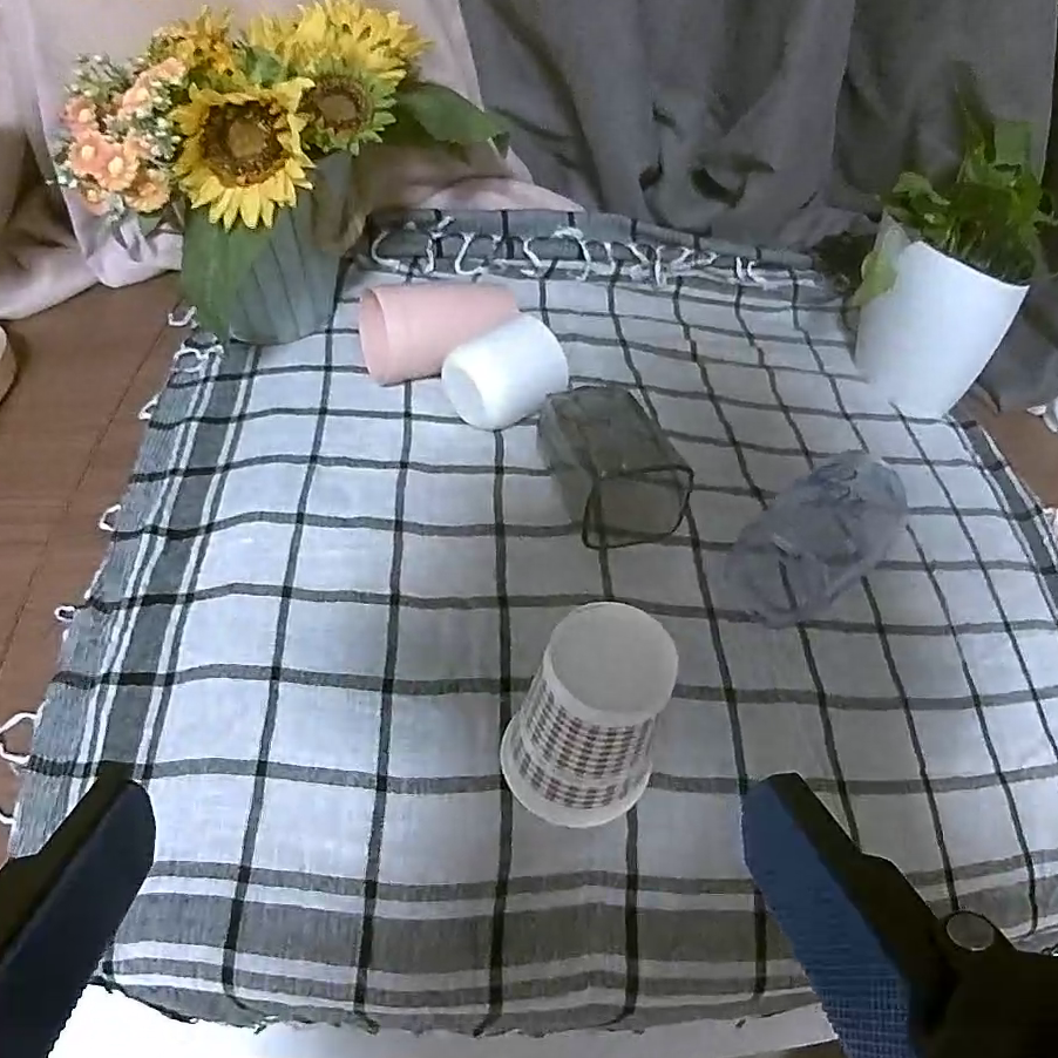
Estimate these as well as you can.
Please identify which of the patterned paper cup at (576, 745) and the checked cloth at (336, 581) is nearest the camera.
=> The patterned paper cup
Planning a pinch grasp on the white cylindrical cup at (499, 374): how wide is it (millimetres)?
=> 82 millimetres
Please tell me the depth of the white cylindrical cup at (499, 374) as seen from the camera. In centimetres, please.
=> 44.6 centimetres
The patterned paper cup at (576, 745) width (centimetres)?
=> 5.3 centimetres
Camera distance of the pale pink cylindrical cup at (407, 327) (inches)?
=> 18.5 inches
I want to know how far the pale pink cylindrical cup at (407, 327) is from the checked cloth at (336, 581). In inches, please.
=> 7.4 inches
